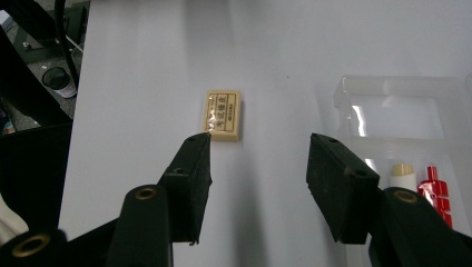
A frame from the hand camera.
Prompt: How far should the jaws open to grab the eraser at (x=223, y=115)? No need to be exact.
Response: 2 centimeters

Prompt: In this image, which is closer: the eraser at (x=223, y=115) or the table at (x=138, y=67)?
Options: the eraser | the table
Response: the eraser

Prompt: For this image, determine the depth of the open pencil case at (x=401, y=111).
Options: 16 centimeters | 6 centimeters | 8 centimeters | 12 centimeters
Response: 16 centimeters

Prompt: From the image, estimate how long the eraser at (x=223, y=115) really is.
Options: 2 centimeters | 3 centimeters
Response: 3 centimeters

